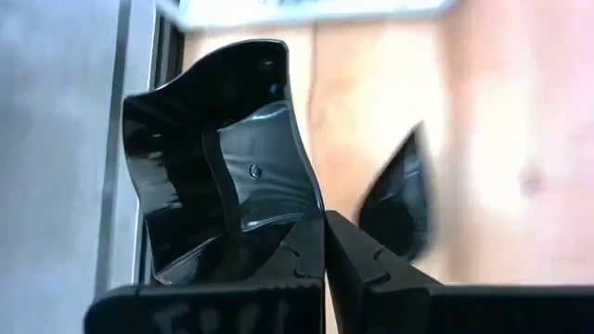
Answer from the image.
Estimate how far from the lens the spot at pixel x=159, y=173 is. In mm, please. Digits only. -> 135
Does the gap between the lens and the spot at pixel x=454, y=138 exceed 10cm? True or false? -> true
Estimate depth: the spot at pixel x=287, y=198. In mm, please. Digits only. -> 129
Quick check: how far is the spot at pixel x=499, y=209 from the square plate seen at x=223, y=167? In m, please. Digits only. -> 0.174
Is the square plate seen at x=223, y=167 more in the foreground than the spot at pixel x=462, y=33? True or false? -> true
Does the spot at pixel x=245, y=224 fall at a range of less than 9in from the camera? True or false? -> true
